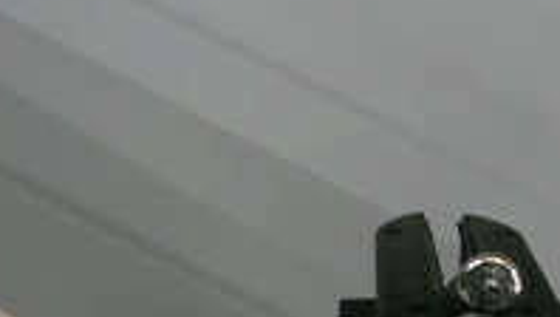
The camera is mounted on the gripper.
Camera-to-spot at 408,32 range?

245 mm.

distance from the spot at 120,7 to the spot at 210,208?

90 mm.

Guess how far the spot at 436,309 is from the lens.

76 mm.

